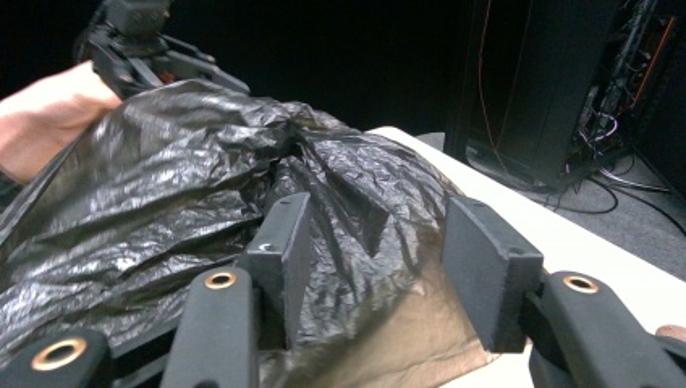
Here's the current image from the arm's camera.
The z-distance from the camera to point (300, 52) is 1.29m.
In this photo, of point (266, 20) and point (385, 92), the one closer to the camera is point (266, 20).
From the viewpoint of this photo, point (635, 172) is 1.78m away.
